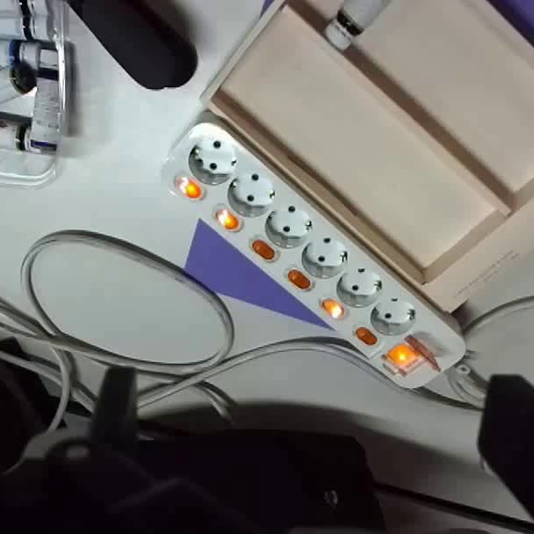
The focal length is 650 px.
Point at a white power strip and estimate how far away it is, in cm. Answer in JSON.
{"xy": [230, 187], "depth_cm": 54.1}
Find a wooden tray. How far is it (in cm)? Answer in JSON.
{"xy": [429, 130], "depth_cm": 52.0}
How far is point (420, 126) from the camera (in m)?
0.51
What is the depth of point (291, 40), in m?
0.50
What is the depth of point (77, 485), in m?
0.11
